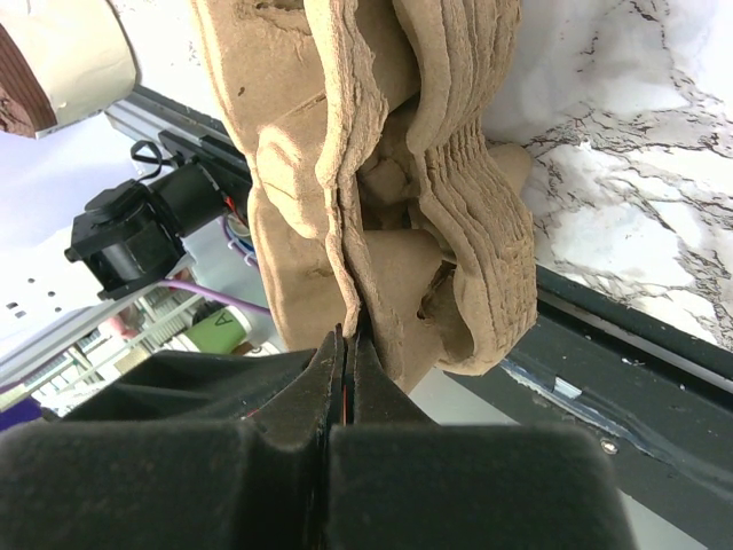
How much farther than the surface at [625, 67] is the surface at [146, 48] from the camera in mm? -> By about 261 mm.
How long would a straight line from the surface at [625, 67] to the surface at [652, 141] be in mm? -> That's roughly 28 mm.
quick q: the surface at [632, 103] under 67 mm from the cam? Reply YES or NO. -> NO
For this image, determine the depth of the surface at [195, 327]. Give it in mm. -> Its depth is about 766 mm.
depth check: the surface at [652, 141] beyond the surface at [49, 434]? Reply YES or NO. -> YES
